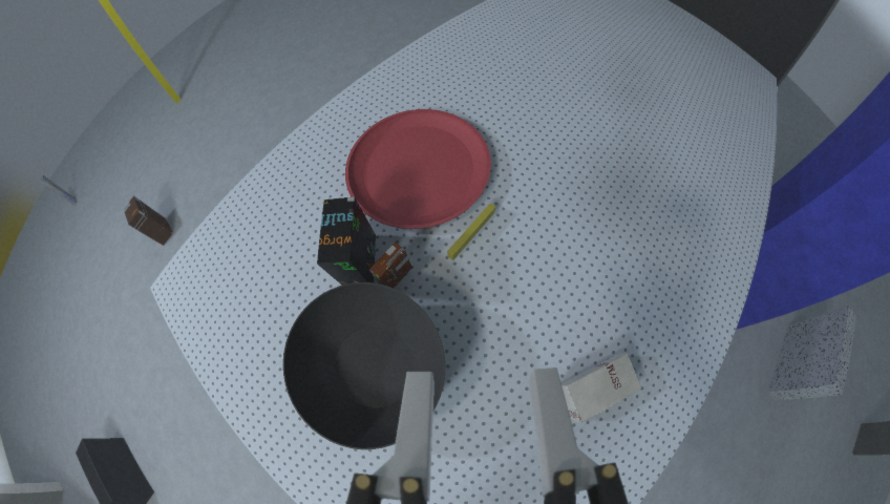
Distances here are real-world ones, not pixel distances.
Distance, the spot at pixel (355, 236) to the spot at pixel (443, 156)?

~0.20 m

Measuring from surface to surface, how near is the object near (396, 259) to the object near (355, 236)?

~0.01 m

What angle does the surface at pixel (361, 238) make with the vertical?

~0°

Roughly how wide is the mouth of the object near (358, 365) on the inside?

~0.17 m

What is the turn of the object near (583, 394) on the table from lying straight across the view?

~21°

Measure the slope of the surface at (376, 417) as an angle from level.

~43°

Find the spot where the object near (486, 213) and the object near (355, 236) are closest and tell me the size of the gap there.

~0.09 m

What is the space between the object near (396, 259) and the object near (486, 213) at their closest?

~0.05 m

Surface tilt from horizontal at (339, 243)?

~0°

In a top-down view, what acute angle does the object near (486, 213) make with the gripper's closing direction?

~50°

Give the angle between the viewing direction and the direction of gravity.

~21°

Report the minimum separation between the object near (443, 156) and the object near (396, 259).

~0.04 m

